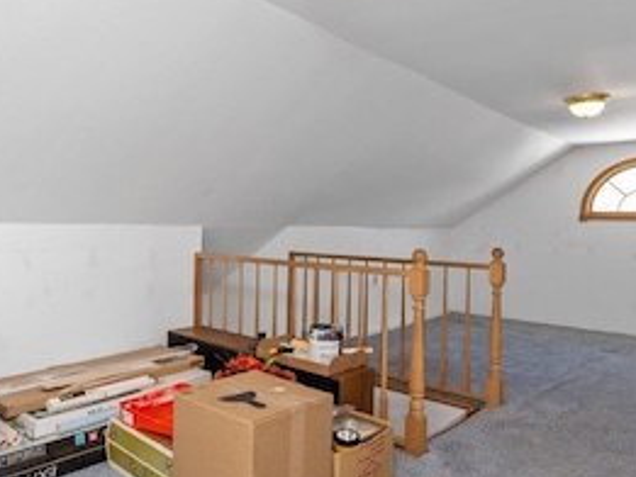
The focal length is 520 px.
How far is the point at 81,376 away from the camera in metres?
2.92

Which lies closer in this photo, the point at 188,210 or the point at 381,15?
the point at 381,15

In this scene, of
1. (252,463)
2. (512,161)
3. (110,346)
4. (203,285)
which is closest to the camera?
(252,463)

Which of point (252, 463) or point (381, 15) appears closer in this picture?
point (252, 463)

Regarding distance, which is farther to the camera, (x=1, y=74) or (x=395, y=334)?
(x=395, y=334)

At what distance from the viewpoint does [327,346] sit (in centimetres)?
285

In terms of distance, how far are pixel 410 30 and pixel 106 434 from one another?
8.61ft

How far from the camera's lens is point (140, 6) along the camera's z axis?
2.08m

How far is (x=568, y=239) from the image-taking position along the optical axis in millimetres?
6773

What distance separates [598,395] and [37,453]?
12.4ft

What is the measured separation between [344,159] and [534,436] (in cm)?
226

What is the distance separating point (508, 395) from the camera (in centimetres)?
402

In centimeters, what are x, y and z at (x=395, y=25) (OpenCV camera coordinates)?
(36, -112, 278)

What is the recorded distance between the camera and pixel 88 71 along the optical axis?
2.21m

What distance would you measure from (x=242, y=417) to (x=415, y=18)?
2.09m

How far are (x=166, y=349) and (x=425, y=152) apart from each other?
8.96 ft

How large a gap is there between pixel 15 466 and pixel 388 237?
15.9 ft

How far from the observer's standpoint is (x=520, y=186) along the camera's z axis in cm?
707

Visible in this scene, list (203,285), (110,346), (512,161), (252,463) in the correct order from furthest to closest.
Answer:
(512,161) > (203,285) > (110,346) > (252,463)

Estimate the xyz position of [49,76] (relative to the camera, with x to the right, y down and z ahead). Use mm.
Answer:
(-1190, -708, 2133)

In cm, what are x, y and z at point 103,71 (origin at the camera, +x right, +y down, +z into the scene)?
(-100, -76, 225)

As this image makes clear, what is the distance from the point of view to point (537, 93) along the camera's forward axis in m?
4.08

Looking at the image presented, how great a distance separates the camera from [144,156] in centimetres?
291
